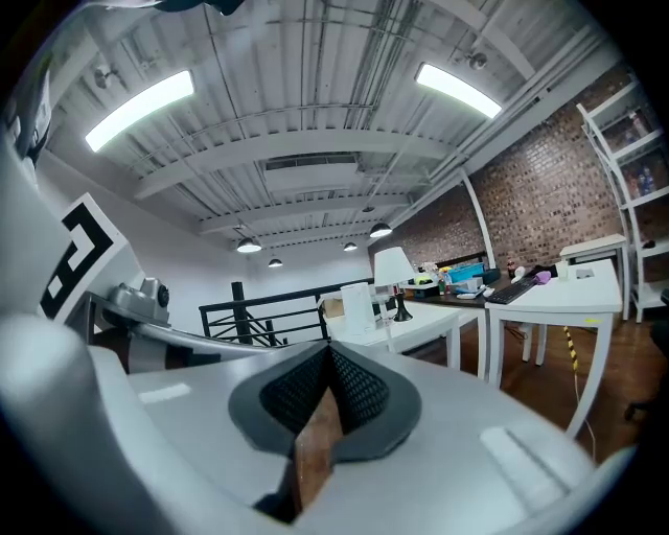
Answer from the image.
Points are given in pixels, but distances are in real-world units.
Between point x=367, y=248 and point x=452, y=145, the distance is 441 cm.
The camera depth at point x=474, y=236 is 238 cm.
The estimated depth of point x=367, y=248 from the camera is 611 cm.
